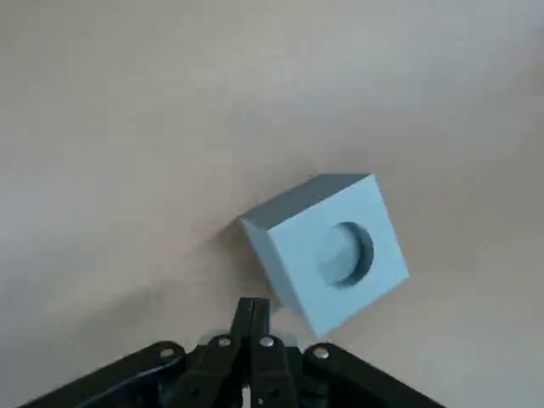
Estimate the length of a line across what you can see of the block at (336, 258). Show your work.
Real span ≈ 11.4 cm
Opposite edges: (300, 186), (361, 307)
Span in the image = sqrt((361 - 300)^2 + (307 - 186)^2) = 136 px
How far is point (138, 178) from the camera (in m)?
0.271
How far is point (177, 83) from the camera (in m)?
0.271
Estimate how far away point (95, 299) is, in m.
0.272
